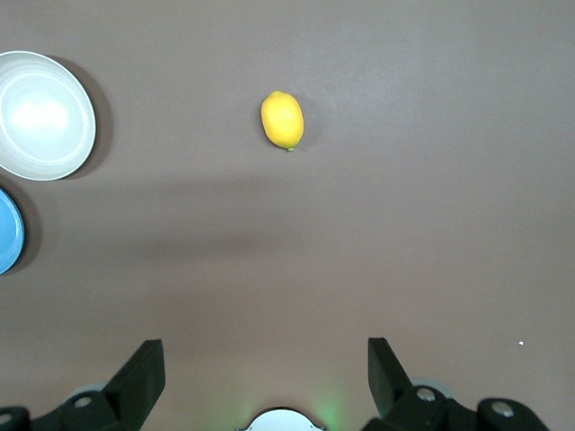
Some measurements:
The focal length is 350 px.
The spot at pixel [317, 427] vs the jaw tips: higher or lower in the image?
lower
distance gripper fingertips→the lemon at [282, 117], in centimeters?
41.0 cm
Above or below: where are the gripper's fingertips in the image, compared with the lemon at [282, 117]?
below
